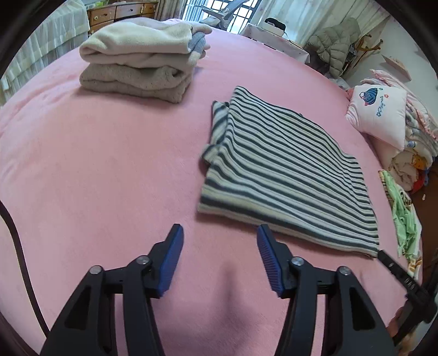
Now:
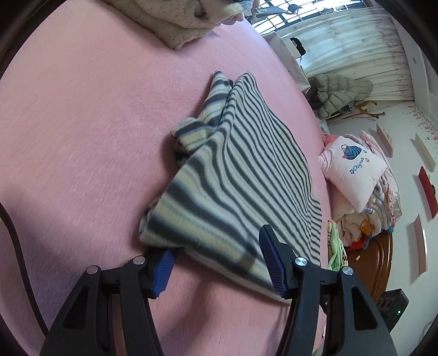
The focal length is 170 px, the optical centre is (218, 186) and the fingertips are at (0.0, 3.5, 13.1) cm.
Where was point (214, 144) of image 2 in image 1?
[221, 154]
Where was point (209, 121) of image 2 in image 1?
[216, 142]
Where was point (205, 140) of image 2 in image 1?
[217, 153]
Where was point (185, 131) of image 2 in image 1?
[206, 153]
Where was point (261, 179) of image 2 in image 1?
[275, 160]
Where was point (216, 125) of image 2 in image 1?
[221, 142]
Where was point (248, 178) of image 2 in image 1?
[261, 165]
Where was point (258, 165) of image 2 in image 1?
[269, 151]
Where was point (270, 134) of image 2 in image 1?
[275, 123]
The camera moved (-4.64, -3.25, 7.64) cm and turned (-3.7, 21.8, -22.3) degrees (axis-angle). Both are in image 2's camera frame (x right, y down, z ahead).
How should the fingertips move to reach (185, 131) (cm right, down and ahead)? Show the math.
In image 1: (206, 153)
Lens distortion: small
Corrected for the turn = (206, 153) rotated by (3.7, -21.8, 22.3) degrees = (155, 122)
Disparity in x = 155 - 185 = -30 px
Pixels from centre = 155 - 218 = -63 px
Depth = (focal length * move right - pixels from centre * move ahead) / disparity = (170 * (-4.64) - (-63) * 7.64) / (-30) = (-788.8 - (-481.32)) / (-30) = -307.48 / (-30) = 10.2 cm
Right of the camera: about -2.1 cm
Down from the camera: about -3.5 cm
From the fingertips = (right, down, depth) - fingertips = (-2.1, -3.5, 10.2) - (0.0, 3.5, 13.1) = (-2.1, -7.0, -2.9) cm
Between the fingers? no
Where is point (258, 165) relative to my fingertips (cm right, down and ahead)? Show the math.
In image 1: (269, 151)
Lens distortion: small
Corrected for the turn = (269, 151) rotated by (3.7, -21.8, 22.3) degrees = (216, 151)
Disparity in x = 216 - 258 = -42 px
Pixels from centre = 216 - 218 = -2 px
Depth = (focal length * move right - pixels from centre * move ahead) / disparity = (170 * (-4.64) - (-2) * 7.64) / (-42) = (-788.8 - (-15.28)) / (-42) = -773.52 / (-42) = 18.4 cm
Right of the camera: about 4.5 cm
Down from the camera: about -2.3 cm
From the fingertips = (right, down, depth) - fingertips = (4.5, -2.3, 18.4) - (0.0, 3.5, 13.1) = (4.5, -5.8, 5.3) cm
Between the fingers? no
